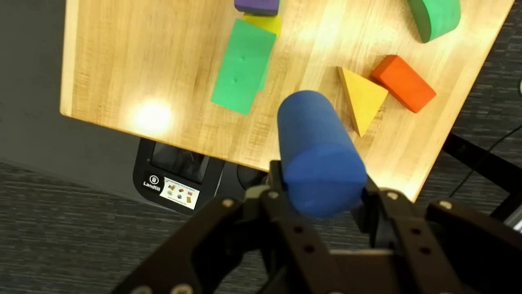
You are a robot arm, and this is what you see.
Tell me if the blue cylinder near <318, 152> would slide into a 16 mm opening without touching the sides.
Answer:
No
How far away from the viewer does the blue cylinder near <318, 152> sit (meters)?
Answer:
Approximately 0.139 m
